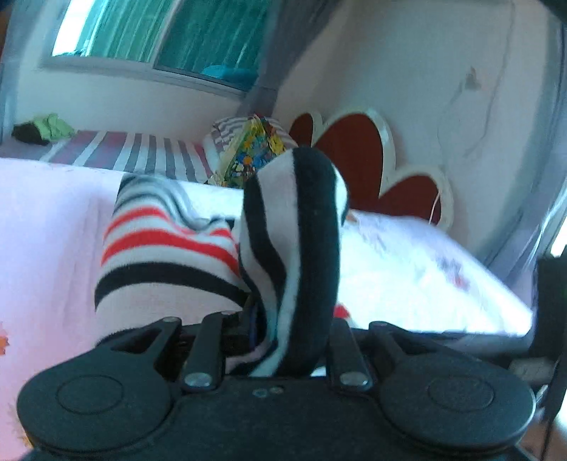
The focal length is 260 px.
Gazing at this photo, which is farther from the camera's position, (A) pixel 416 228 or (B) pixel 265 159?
(B) pixel 265 159

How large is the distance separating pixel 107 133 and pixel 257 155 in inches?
38.33

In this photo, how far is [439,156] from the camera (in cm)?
97.2

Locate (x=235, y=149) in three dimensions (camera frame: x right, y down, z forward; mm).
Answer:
(-210, -445, 1249)

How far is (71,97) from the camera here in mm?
1083

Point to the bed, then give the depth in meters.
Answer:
(408,270), 0.467 meters

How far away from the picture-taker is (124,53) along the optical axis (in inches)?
46.68

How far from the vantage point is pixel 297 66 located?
1.654 m

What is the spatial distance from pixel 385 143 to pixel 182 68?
4.602 ft

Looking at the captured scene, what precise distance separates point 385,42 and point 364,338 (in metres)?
1.826

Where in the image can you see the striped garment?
[170,245]

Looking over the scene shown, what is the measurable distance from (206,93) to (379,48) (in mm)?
1185

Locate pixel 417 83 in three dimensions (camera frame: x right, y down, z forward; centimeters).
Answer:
(73.4, -81.3, 105.2)

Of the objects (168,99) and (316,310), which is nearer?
(316,310)

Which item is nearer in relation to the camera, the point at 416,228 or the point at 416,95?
the point at 416,228

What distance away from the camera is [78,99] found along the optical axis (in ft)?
3.661

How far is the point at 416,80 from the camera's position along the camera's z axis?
1054 mm

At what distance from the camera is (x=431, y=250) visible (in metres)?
0.582

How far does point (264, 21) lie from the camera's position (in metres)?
1.440
